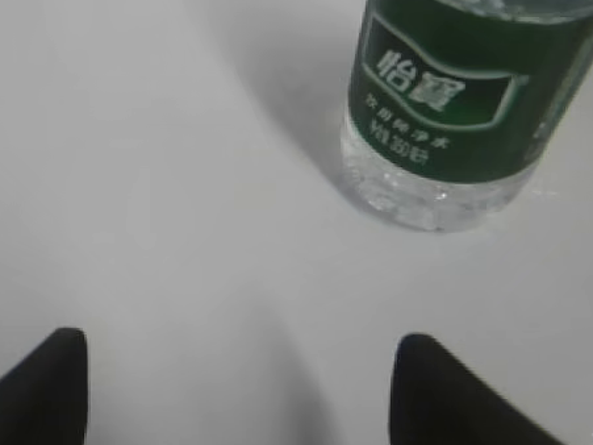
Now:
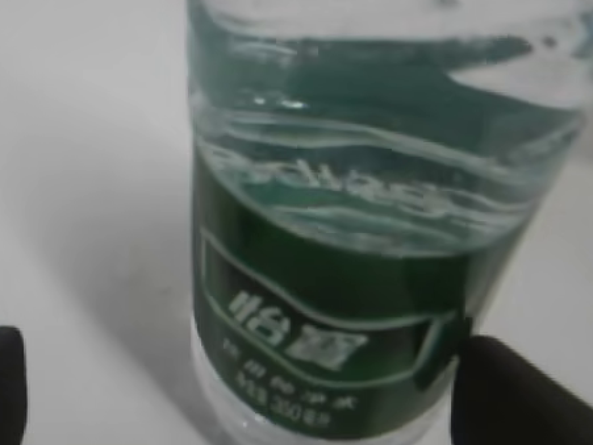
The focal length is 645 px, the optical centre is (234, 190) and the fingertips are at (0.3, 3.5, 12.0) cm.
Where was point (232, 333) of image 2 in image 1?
[375, 87]
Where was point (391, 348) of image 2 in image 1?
[480, 98]
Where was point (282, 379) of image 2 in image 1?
[401, 121]
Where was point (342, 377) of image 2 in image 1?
[442, 119]
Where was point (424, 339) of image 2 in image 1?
[503, 94]
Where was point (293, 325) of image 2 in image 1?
[418, 73]
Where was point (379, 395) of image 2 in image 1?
[466, 140]
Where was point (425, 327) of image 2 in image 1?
[505, 83]
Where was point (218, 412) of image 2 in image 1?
[350, 170]
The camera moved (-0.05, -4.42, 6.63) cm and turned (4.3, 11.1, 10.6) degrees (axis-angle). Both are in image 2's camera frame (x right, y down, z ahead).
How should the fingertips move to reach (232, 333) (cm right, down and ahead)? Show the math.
Same point in image 1: (375, 87)
Lens distortion: small
With the camera's turn undone = (375, 87) rotated by (-4.3, -11.1, -10.6) degrees = (232, 126)
Disparity in y = 126 - 333 = -207 px
Pixels from centre = 126 - 190 = -64 px
Depth = (focal length × move down - pixels from centre × move ahead) / disparity = (645 × (-4.42) - (-64) × 6.63) / (-207) = (-2850.9 - (-424.32)) / (-207) = -2426.58 / (-207) = 11.7 cm
Right of the camera = (x - centre x) × depth / focal length = (232 - 234) × 11.7 / 645 = 0.0 cm
Down from the camera = (y - centre y) × depth / focal length = (333 - 190) × 11.7 / 645 = 2.6 cm
Offset = (right, down, depth) - fingertips = (0.0, 2.6, 11.7) - (0.3, 3.5, 12.0) = (-0.3, -0.9, -0.3) cm
If I closed now, would that point be between the fingertips? yes
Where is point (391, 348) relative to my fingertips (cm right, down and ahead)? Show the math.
Same point in image 1: (480, 98)
Lens distortion: small
With the camera's turn undone = (480, 98) rotated by (-4.3, -11.1, -10.6) degrees = (329, 120)
Disparity in y = 120 - 348 = -228 px
Pixels from centre = 120 - 190 = -70 px
Depth = (focal length × move down - pixels from centre × move ahead) / disparity = (645 × (-4.42) - (-70) × 6.63) / (-228) = (-2850.9 - (-464.1)) / (-228) = -2386.8 / (-228) = 10.5 cm
Right of the camera = (x - centre x) × depth / focal length = (391 - 234) × 10.5 / 645 = 2.6 cm
Down from the camera = (y - centre y) × depth / focal length = (348 - 190) × 10.5 / 645 = 2.6 cm
Offset = (right, down, depth) - fingertips = (2.6, 2.6, 10.5) - (0.3, 3.5, 12.0) = (2.3, -0.9, -1.5) cm
If I closed now, would that point be between the fingertips? maybe
